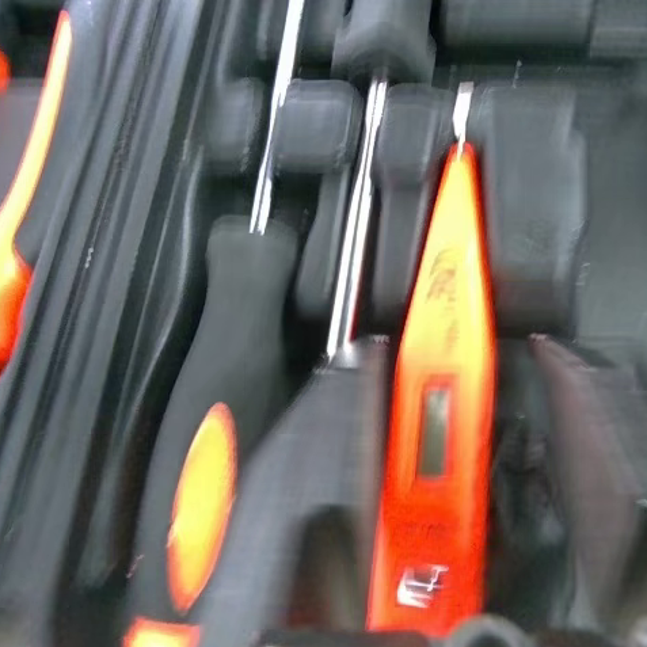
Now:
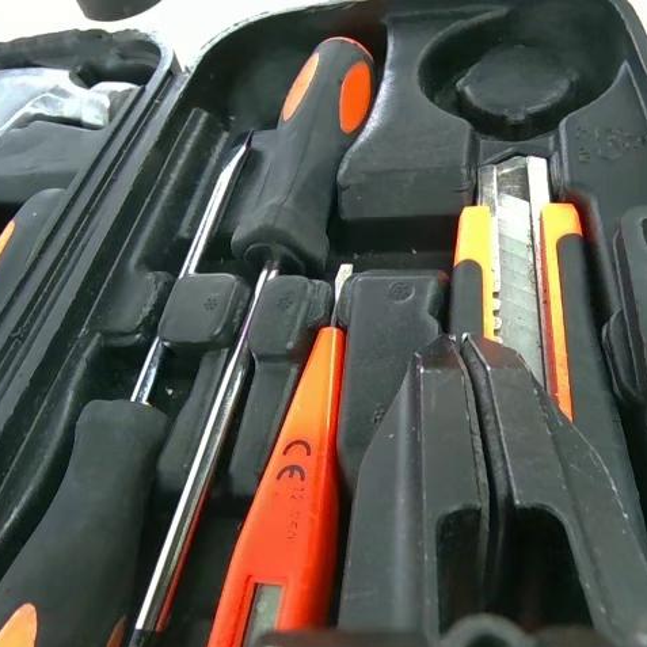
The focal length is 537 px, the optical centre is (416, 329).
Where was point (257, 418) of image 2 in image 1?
[395, 240]
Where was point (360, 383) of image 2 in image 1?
[502, 205]
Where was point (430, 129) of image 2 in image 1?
out of view
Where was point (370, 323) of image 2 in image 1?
[506, 143]
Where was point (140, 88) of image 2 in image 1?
out of view
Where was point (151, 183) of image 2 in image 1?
out of view
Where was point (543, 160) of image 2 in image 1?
out of view
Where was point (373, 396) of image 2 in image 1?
[519, 219]
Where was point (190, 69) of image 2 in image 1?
out of view
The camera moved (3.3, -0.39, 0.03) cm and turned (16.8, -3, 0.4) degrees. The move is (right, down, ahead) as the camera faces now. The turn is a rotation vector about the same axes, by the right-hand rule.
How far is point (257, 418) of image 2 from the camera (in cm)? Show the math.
Same point in image 1: (395, 240)
Lens distortion: small
With the camera's turn undone = (395, 240) rotated by (-16.8, 3, -0.4) degrees = (423, 399)
Disparity in x = 423 − 257 = 166 px
Pixels from centre = 423 − 416 = 7 px
Depth = (focal length × move right − pixels from centre × move ahead) ÷ disparity = (537 × 3.3 − 7 × 0.03) ÷ 166 = (1772.1 − 0.21) ÷ 166 = 1771.89 ÷ 166 = 10.7 cm
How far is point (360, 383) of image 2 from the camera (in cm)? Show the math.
Same point in image 1: (502, 205)
Lens distortion: small
With the camera's turn undone = (502, 205) rotated by (-16.8, 3, -0.4) degrees = (529, 364)
Disparity in x = 529 − 360 = 169 px
Pixels from centre = 529 − 416 = 113 px
Depth = (focal length × move right − pixels from centre × move ahead) ÷ disparity = (537 × 3.3 − 113 × 0.03) ÷ 169 = (1772.1 − 3.39) ÷ 169 = 1768.71 ÷ 169 = 10.5 cm
